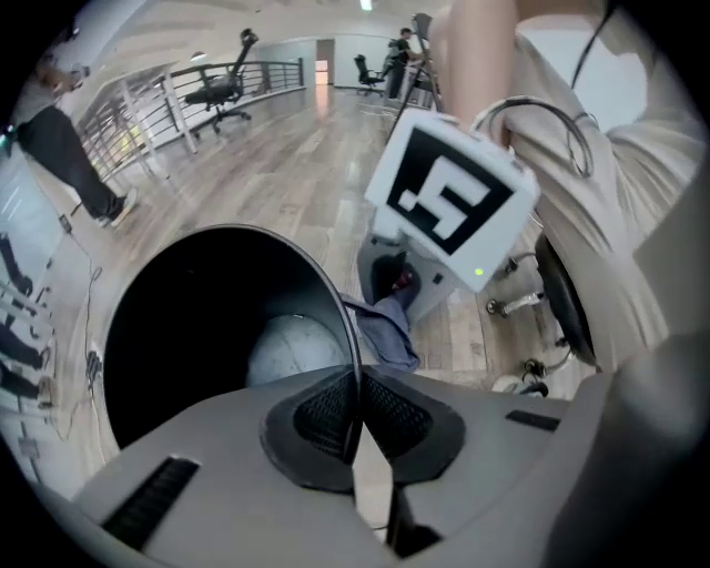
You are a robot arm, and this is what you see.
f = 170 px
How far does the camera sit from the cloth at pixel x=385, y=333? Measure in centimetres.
17.7

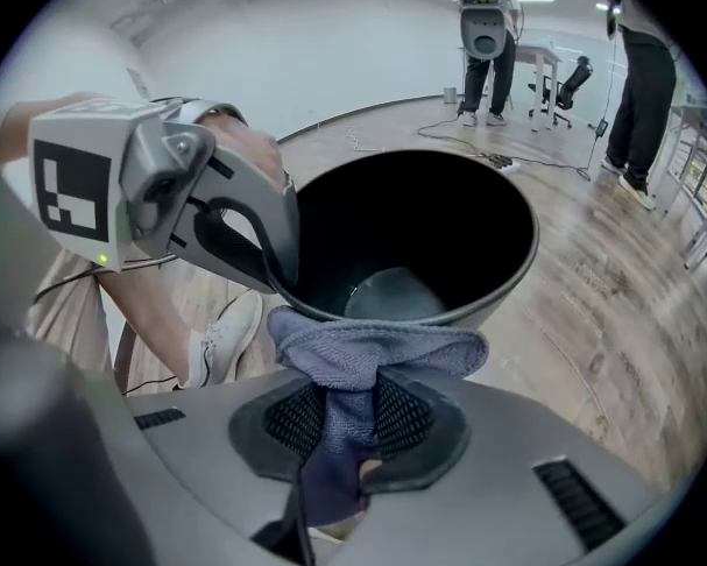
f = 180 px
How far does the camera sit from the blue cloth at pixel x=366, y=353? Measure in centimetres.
8.8

